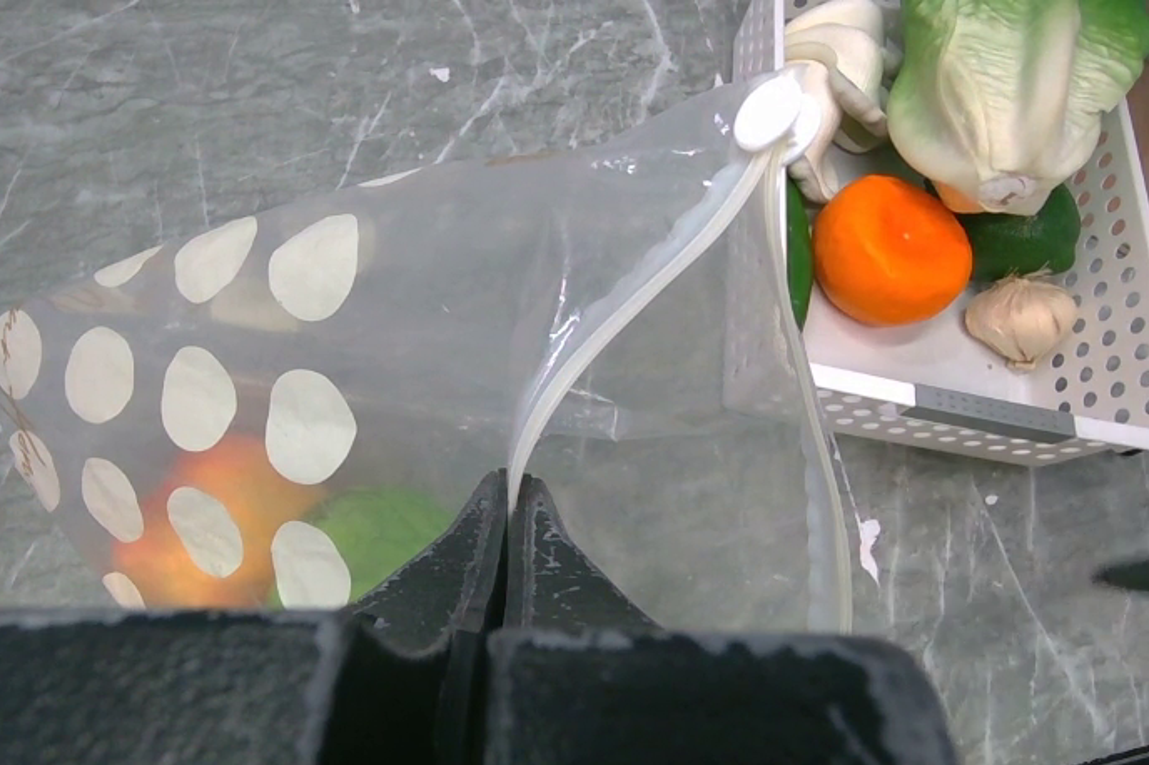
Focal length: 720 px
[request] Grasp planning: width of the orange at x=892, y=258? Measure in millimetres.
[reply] about 81mm
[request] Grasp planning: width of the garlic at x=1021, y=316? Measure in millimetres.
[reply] about 46mm
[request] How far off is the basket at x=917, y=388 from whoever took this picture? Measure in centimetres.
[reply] about 31.1cm
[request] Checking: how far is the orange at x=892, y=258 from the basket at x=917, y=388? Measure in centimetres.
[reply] about 9.1cm
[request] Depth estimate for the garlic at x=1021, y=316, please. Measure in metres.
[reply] about 0.390m
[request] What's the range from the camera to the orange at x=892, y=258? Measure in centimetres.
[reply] about 36.9cm
